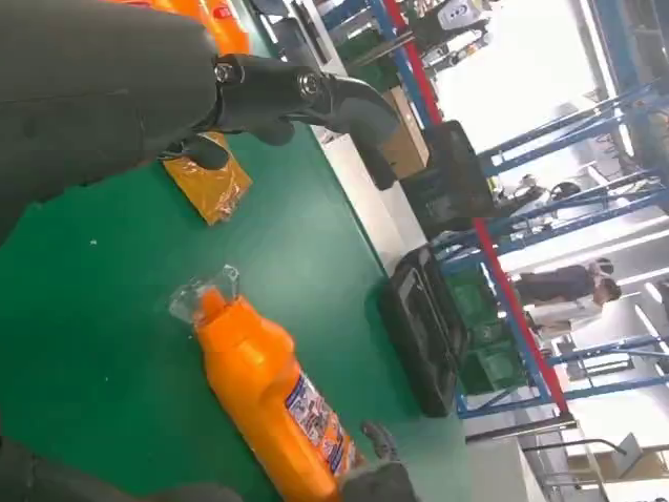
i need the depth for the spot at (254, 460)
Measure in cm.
40.3 cm

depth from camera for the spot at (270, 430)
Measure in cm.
36.4 cm

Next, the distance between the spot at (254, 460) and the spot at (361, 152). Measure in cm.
72.7 cm

